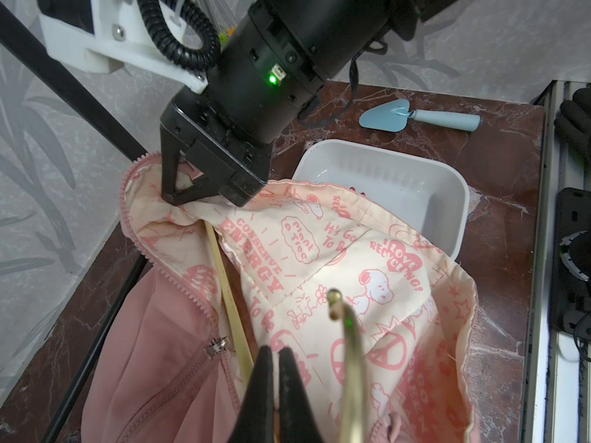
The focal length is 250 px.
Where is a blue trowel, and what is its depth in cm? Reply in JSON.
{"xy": [387, 117], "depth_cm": 46.9}
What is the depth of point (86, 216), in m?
0.504
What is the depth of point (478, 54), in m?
0.463
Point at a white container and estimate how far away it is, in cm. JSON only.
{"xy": [416, 186], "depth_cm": 41.3}
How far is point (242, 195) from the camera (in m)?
0.157
